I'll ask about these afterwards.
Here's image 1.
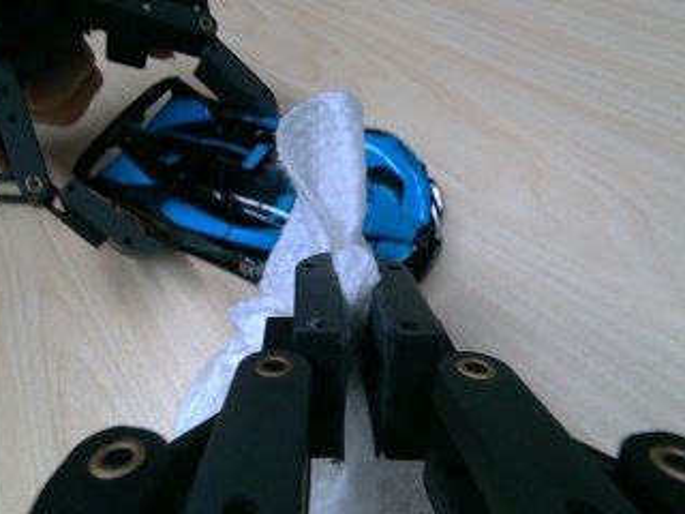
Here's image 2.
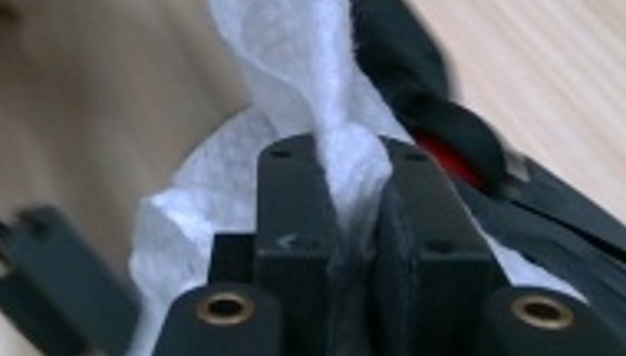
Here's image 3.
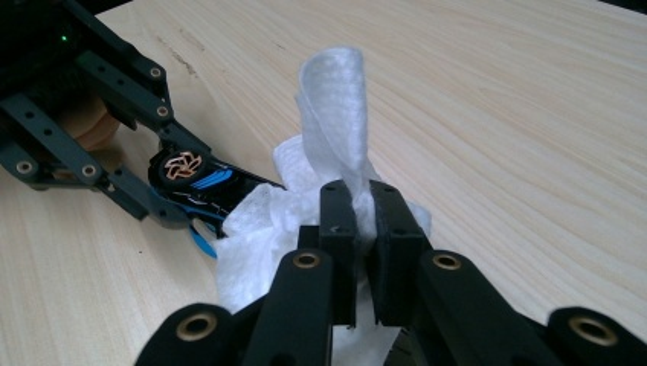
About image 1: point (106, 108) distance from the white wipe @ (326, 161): 8.8 inches.
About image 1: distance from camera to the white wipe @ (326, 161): 4.6 inches.
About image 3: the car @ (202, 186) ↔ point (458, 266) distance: 4.3 inches.
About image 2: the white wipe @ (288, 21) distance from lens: 3.9 inches.
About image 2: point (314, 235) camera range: 2.9 inches.
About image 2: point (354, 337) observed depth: 3.4 inches.
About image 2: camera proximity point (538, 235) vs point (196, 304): Point (196, 304).
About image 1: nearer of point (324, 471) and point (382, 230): Point (324, 471).
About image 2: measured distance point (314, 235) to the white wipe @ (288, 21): 1.5 inches.
